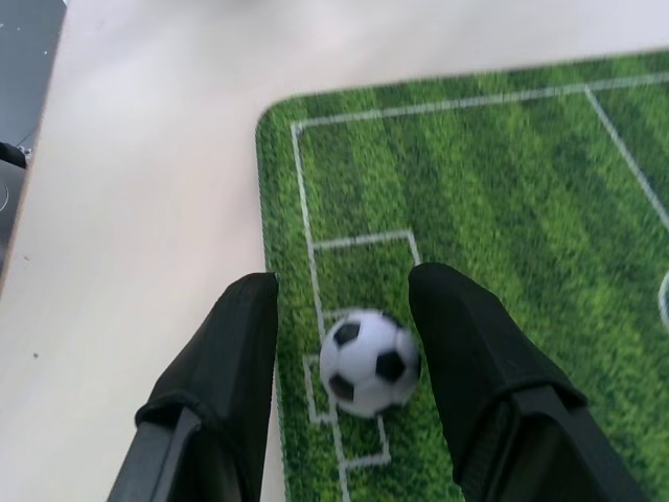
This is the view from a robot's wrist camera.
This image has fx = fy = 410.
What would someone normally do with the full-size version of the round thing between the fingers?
Kick it in a game
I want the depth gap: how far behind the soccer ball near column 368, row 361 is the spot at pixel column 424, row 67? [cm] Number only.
7.3
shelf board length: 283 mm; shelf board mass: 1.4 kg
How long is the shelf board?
283 mm
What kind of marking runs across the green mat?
It has white lines laid out like a sports pitch.
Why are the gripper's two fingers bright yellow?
The gripper's fingers are actually black, not yellow.
